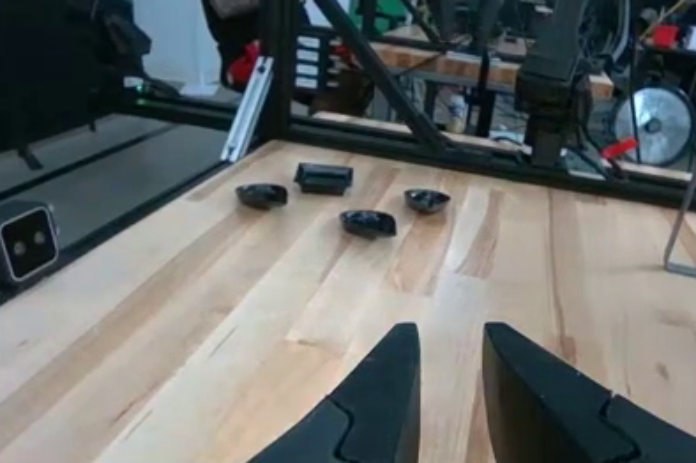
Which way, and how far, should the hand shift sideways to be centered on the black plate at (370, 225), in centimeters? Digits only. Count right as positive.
-5

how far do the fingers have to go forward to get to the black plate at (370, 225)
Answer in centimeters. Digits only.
42

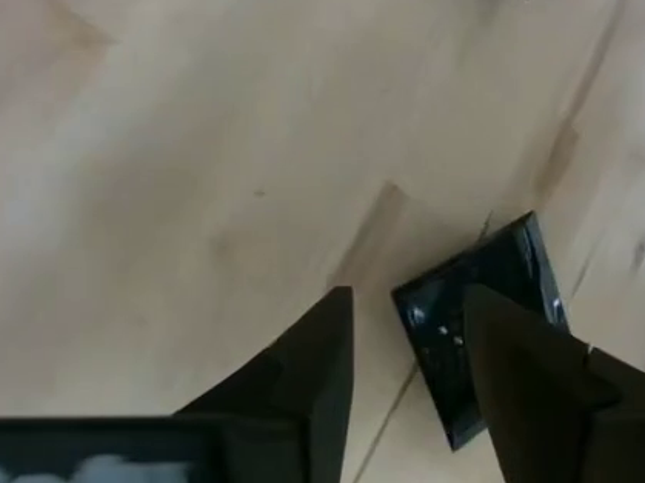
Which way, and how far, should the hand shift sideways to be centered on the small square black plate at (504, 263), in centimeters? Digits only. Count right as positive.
+4

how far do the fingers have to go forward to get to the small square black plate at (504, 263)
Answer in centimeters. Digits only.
6

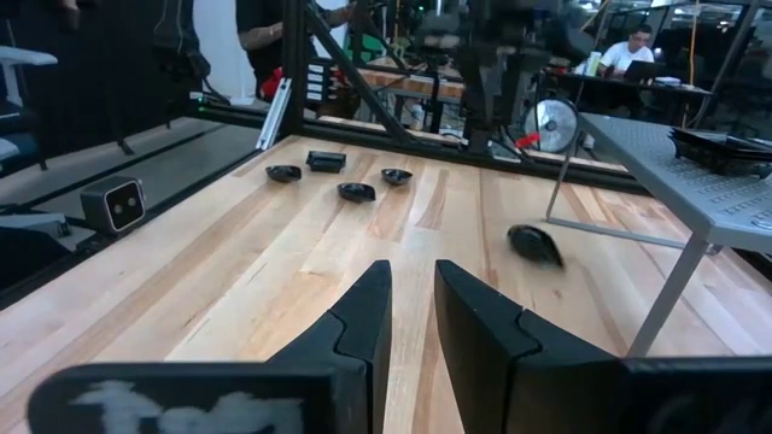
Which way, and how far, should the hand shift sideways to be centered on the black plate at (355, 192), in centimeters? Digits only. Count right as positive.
-5

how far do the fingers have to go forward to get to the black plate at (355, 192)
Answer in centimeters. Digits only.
42

